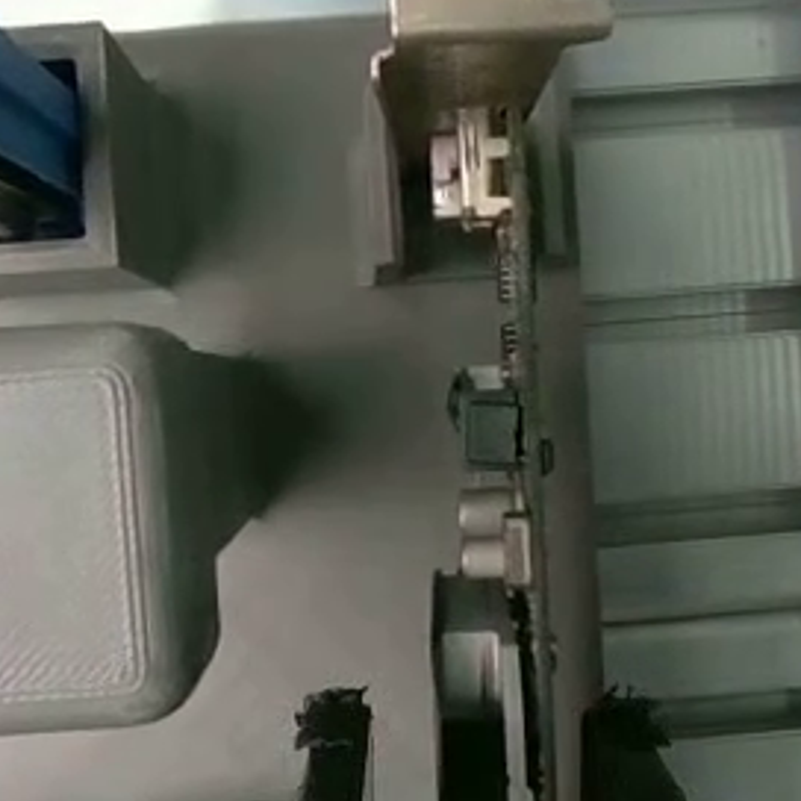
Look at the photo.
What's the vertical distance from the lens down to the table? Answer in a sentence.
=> The lens's height over the table is 22.3 centimetres.
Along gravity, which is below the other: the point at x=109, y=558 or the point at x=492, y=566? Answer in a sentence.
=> Of the point at x=109, y=558 and the point at x=492, y=566, the point at x=492, y=566 is lower.
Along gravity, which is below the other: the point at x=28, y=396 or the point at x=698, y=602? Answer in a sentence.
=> Of the point at x=28, y=396 and the point at x=698, y=602, the point at x=698, y=602 is lower.
